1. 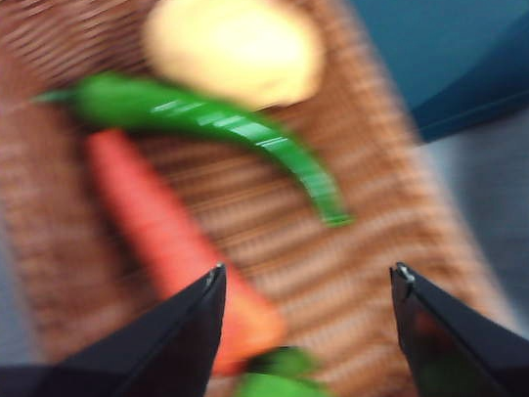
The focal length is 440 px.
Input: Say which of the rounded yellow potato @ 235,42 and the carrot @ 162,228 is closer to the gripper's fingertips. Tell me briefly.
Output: Looks like the carrot.
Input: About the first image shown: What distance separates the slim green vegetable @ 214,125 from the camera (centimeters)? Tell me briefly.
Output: Somewhere near 25.1 centimetres.
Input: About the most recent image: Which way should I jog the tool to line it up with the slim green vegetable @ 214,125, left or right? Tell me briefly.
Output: Left, as far as I can tell.
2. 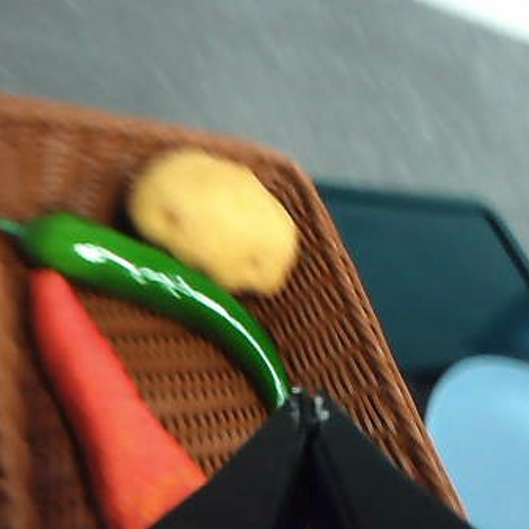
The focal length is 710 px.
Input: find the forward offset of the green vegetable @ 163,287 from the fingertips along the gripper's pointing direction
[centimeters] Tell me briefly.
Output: 19.9 centimetres from the fingertips.
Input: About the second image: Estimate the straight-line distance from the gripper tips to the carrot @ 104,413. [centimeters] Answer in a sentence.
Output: The carrot @ 104,413 is 17.0 centimetres away.
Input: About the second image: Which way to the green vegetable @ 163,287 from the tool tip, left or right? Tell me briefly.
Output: Should be left.
